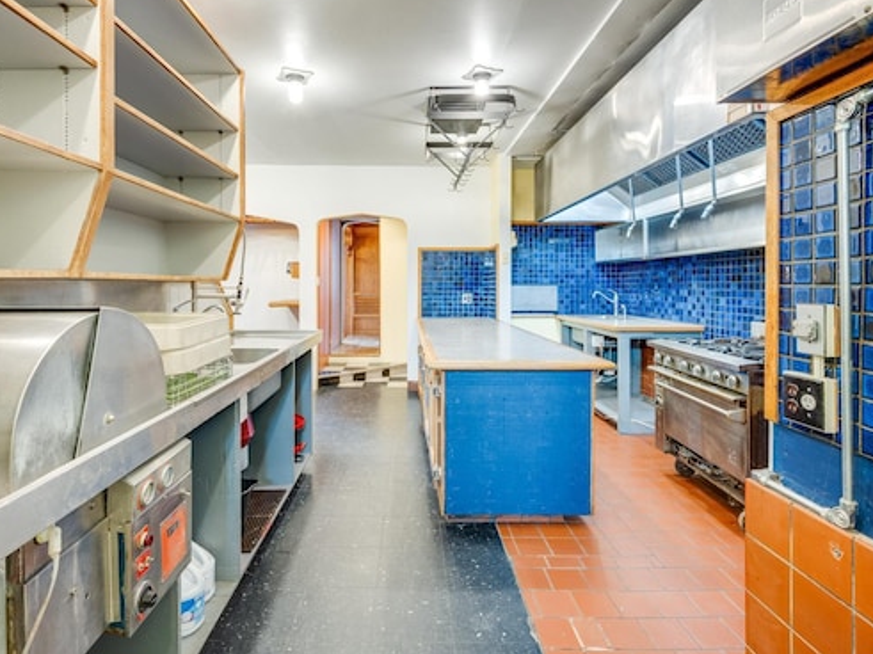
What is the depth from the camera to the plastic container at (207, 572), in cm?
187.9
